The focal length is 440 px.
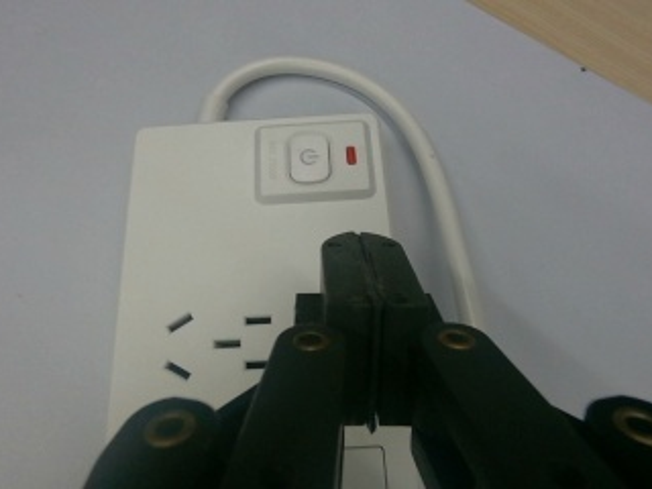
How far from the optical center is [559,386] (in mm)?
143

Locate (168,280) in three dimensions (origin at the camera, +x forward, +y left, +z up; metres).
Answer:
(0.134, 0.048, -0.011)

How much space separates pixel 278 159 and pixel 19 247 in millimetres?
108

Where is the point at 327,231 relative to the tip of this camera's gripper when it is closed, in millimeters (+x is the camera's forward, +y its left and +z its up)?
(25, 7, 11)

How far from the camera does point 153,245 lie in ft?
0.45

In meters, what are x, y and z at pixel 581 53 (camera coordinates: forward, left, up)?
(0.203, -0.117, 0.087)

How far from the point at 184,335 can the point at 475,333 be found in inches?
3.43

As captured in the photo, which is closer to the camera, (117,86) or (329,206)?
(329,206)

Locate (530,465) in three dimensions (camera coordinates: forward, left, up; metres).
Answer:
(0.049, -0.022, -0.024)

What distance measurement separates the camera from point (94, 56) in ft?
0.65

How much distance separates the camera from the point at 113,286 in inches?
6.28

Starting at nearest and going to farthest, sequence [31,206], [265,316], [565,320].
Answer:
[265,316]
[565,320]
[31,206]

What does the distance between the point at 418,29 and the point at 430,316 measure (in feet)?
0.53

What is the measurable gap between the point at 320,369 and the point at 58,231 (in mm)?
147

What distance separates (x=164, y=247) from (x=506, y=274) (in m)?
0.12

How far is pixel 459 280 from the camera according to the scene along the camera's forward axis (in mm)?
146

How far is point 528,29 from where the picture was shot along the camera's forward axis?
0.682 feet

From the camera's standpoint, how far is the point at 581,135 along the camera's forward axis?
0.17 m

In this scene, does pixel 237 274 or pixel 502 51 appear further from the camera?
pixel 502 51

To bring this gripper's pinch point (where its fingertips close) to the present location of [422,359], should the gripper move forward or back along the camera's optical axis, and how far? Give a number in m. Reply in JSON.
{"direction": "back", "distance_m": 0.042}

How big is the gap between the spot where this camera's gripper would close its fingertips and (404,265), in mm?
26

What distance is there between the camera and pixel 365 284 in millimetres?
83

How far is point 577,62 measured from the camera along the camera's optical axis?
202mm

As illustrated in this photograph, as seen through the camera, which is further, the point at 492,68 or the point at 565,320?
the point at 492,68

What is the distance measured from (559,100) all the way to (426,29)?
6.4cm

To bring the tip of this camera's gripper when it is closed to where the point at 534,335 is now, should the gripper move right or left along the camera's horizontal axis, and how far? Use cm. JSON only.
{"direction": "right", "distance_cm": 6.3}

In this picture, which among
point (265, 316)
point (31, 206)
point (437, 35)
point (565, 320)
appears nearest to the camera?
point (265, 316)
